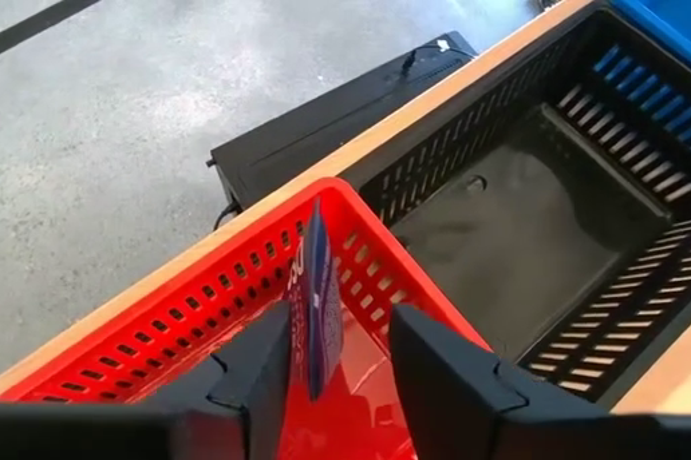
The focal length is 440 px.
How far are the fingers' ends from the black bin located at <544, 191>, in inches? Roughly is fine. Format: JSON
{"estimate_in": 6}
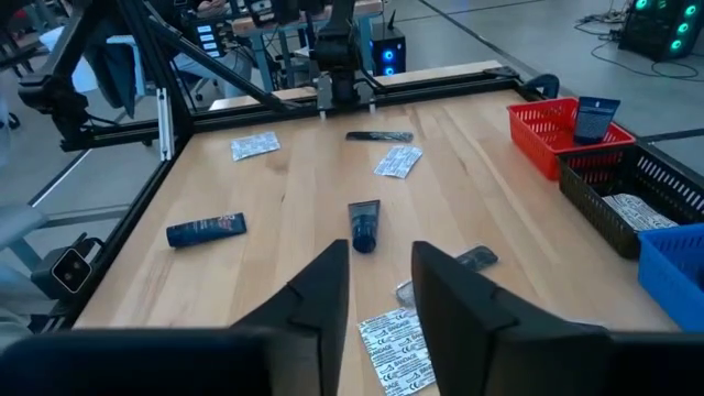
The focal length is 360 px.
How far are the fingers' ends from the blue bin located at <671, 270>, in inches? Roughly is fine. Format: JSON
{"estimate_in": 13}
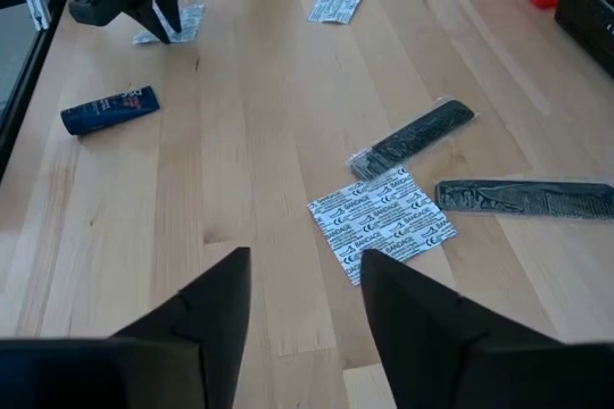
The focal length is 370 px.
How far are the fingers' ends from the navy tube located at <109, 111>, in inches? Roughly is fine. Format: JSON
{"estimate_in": 15}
